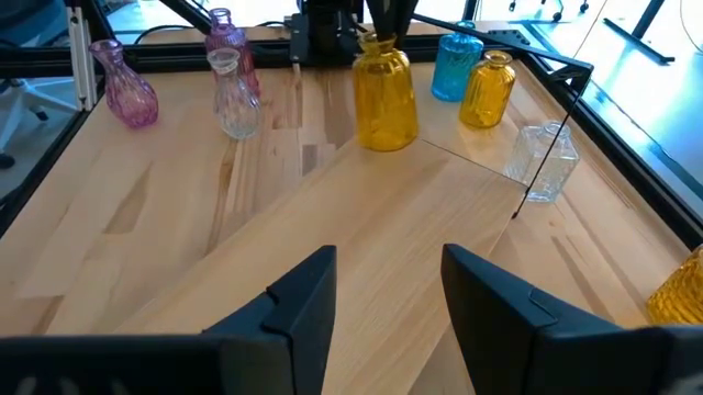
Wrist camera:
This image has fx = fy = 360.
The board near <378, 296> and point <631, 76> are 115.3 in apart.
The distance separating point <36, 211> and point <527, 241> is roughly 21.4 in.
In camera coordinates, point <493, 109> has a depth of 19.6 in.
The vector from point <564, 222> to point <7, 122> has a length of 94.3 in.
The depth of point <36, 211> is 15.7 in.
Of the pair point <631, 76> and the board near <378, 296>, the one farther out is point <631, 76>.
